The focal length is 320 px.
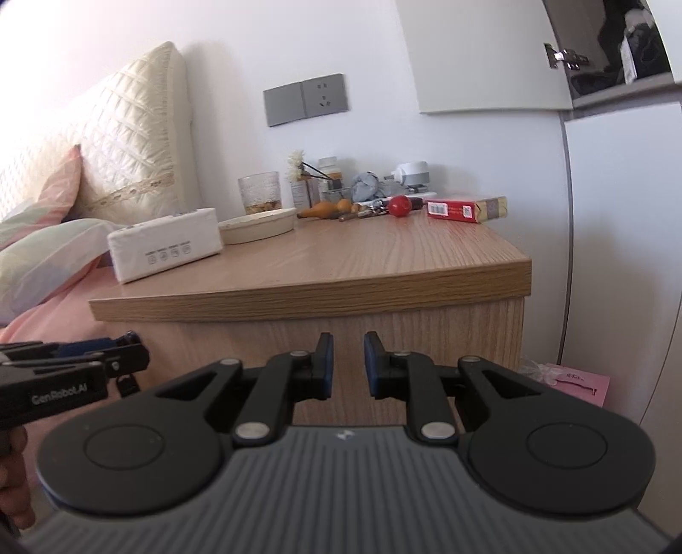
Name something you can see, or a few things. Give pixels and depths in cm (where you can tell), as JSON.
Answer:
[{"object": "cream dish", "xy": [257, 223], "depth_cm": 40.5}, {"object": "glass", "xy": [258, 191]}, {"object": "white tissue pack", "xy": [165, 245], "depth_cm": 31.2}, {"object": "red box", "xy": [466, 209], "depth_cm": 30.2}, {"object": "wooden nightstand", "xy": [341, 273], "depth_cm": 20.6}, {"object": "red ball", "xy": [399, 206], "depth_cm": 40.4}]

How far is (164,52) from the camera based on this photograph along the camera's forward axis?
0.51m

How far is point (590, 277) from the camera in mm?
519

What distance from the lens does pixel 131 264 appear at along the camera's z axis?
0.29m

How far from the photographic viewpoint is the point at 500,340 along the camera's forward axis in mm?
195

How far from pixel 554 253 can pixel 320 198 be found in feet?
1.75

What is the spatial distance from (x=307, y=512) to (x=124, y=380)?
309mm

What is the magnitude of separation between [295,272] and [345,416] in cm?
12.5

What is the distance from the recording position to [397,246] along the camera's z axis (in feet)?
0.85

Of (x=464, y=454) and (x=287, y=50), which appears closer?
(x=464, y=454)

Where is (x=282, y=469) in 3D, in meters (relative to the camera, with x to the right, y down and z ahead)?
(-0.011, 0.036, 0.046)

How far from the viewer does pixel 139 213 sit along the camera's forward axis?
549 mm

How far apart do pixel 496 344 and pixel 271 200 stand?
0.45 m

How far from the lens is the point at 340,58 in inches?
21.88

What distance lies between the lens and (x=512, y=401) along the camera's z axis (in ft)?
0.21

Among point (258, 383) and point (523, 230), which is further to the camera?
point (523, 230)

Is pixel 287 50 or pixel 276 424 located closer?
pixel 276 424

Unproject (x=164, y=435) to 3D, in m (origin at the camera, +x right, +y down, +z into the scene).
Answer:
(-0.037, 0.035, 0.050)
